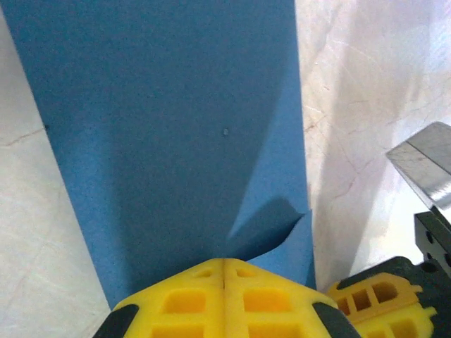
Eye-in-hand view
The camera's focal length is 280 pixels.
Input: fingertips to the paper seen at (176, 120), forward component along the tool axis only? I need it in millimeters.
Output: 18 mm
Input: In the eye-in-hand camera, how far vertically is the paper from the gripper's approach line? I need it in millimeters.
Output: up 48 mm
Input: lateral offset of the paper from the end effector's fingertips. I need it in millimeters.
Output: left 15 mm
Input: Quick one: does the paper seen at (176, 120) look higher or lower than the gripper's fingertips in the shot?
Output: higher
